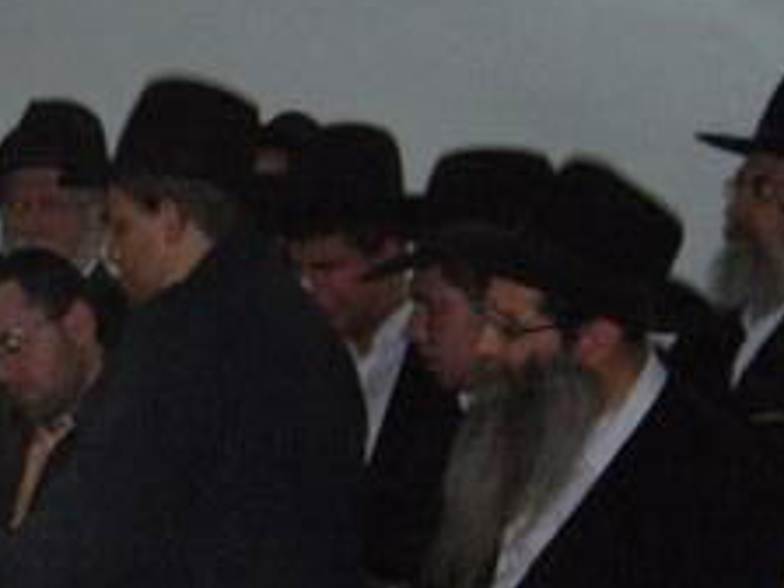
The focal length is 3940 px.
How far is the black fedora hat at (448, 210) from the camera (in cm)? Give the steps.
Edges: (372, 277), (548, 159)
Physical span: about 27.4 cm
Span in the image = sqrt((548 - 372)^2 + (277 - 159)^2) = 212 px
Distance = focal length * physical span / span in the image = 3940 * 27.4 / 212 = 509.2 cm
